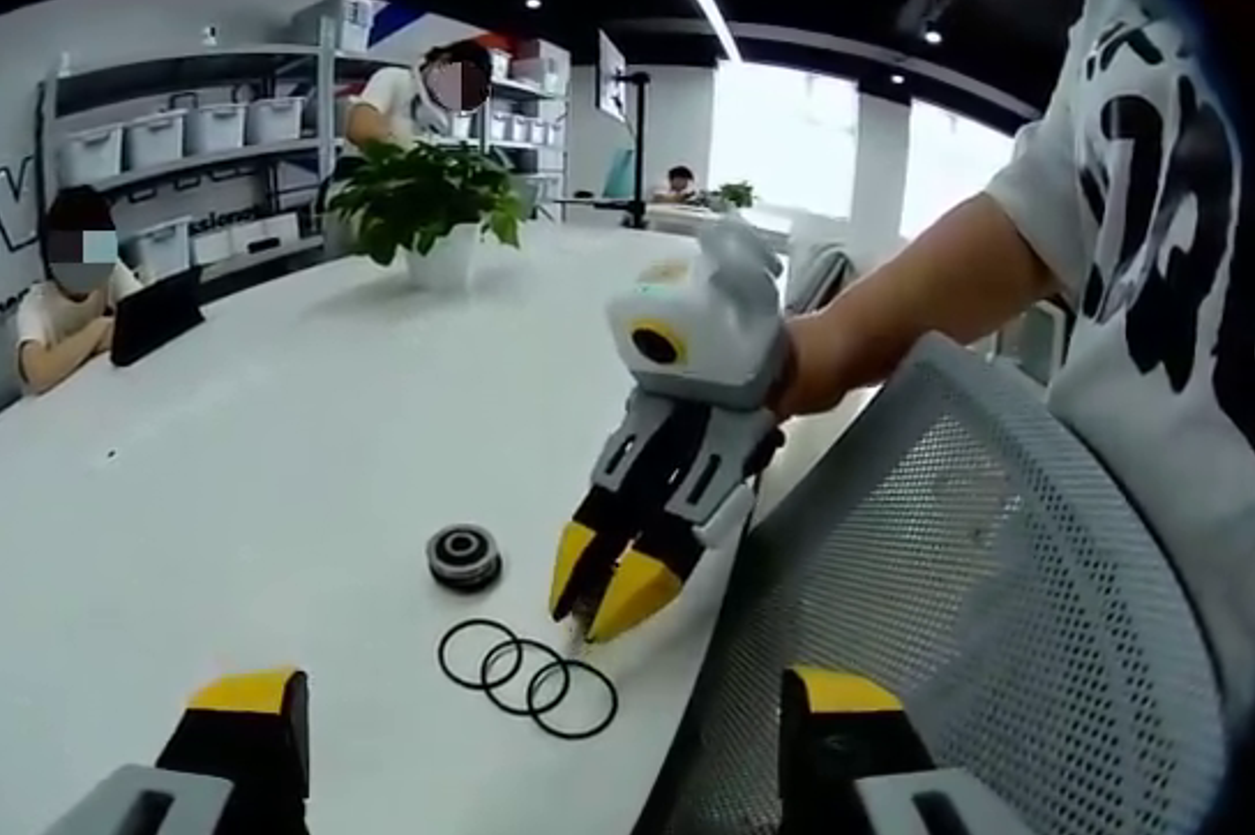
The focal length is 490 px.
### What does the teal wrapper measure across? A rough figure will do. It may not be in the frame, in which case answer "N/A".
N/A

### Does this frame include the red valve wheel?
Nope

### Is the wheel small enough across to fit a 8 centimetres opening? It may not be in the frame, in which case answer "N/A".
Yep

